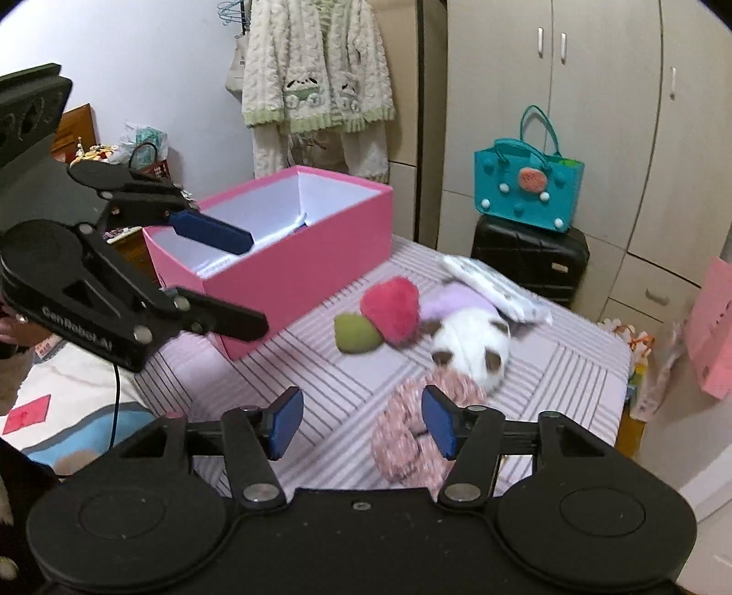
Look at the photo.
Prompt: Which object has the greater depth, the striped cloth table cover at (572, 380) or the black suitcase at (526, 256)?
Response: The black suitcase.

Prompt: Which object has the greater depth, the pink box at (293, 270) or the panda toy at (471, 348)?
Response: The pink box.

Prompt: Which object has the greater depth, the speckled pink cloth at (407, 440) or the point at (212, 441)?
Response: The speckled pink cloth at (407, 440).

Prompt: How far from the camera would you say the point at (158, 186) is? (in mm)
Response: 177 mm.

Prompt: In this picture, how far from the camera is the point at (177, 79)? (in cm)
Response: 110 cm.

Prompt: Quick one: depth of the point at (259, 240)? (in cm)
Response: 56 cm.

